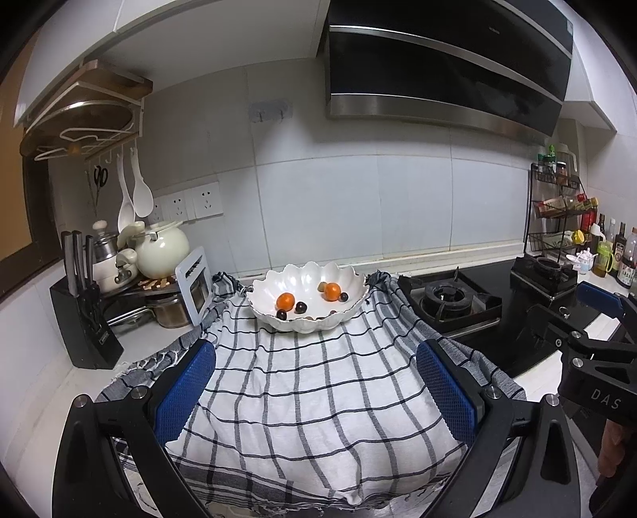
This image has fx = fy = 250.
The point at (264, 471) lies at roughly 23.0 cm from the camera.
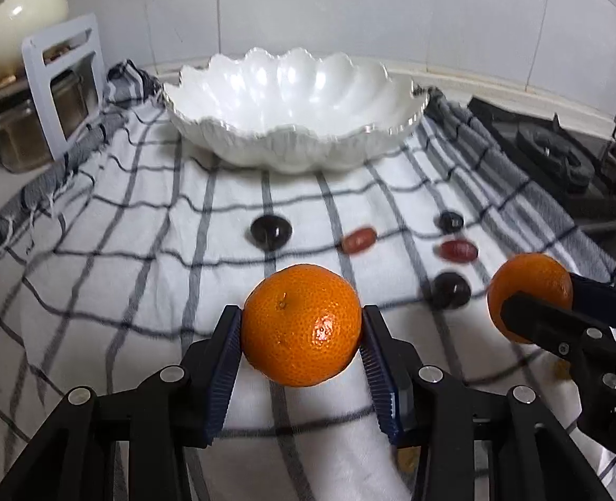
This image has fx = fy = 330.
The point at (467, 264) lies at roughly 23.3 cm from the camera.
